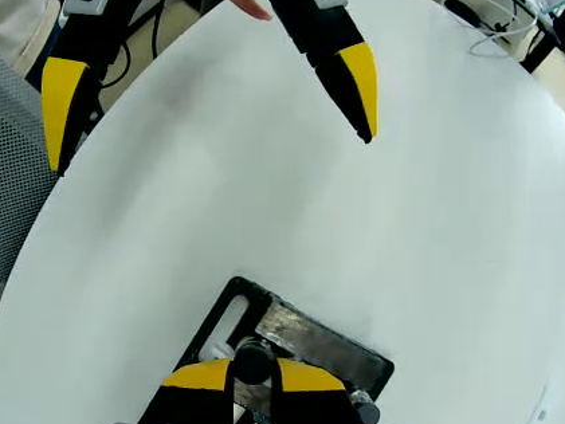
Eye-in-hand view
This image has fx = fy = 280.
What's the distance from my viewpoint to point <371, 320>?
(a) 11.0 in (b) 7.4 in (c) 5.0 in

b

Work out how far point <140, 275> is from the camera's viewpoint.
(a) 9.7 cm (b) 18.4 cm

b

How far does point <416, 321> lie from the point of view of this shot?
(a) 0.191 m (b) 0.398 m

a

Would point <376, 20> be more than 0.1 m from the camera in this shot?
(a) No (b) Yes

b

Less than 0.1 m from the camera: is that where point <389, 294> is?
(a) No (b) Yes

a

